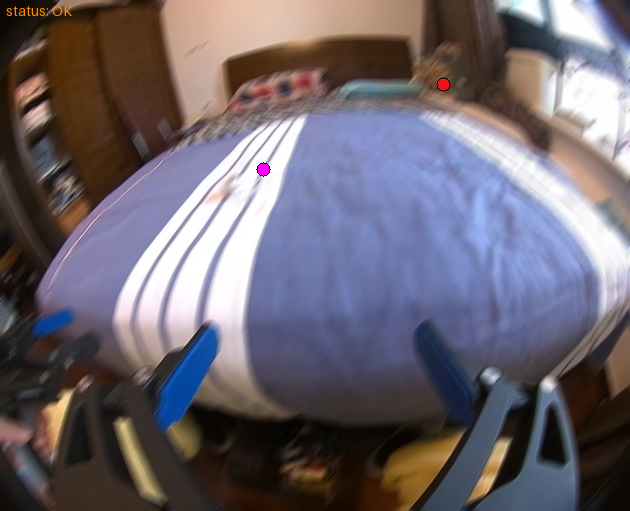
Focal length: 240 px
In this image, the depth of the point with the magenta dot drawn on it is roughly 17.8in.
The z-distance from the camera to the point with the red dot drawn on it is 43.8in.
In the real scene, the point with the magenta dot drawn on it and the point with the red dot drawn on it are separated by 59.0in, point to point.
